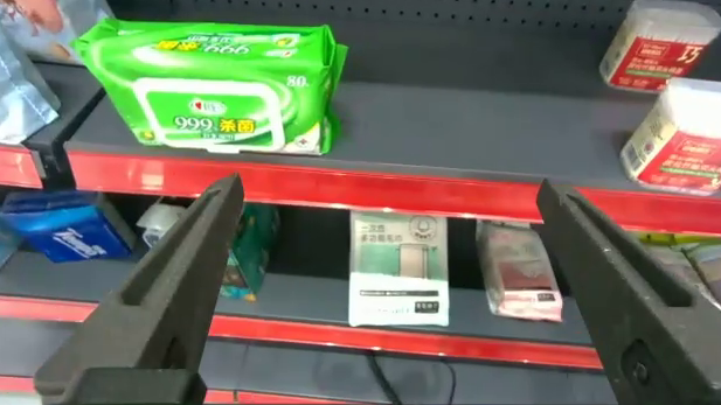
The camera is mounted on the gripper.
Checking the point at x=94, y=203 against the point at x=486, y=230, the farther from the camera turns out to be the point at x=486, y=230.
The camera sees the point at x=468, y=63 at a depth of 47.8 centimeters.
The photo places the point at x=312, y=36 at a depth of 31.2 centimeters.
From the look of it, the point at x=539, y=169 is 36.4 centimeters from the camera.
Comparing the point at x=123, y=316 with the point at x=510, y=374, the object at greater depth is the point at x=510, y=374.
